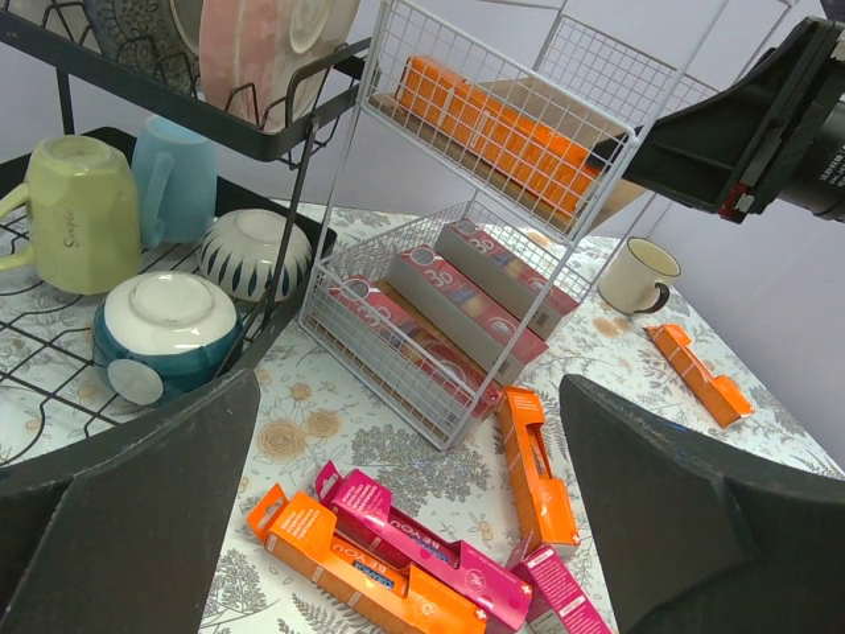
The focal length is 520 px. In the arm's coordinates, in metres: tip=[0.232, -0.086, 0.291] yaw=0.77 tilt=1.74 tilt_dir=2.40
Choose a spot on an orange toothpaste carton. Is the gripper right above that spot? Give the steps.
Orange toothpaste carton: at (544, 509)
Where the gripper would land: below the picture
Error right in the picture ≈ 0.203 m
Error up in the picture ≈ 0.128 m
Picture right, in the arm's axes = (cos(yaw), sin(yaw)) = (cos(0.77), sin(0.77)) = (0.718, 0.696)
Picture up, in the arm's axes = (-sin(yaw), cos(yaw)) = (-0.696, 0.718)
Move = error right × picture right + error up × picture up = 0.203 × (0.718, 0.696) + 0.128 × (-0.696, 0.718) = (0.057, 0.233) m
New position = tip + move = (0.232, -0.086) + (0.057, 0.233) = (0.289, 0.147) m
Length of the move = √(0.057² + 0.233²) = 0.240 m
Lined up (within 0.02 m)? 0.240 ≥ 0.02, so no
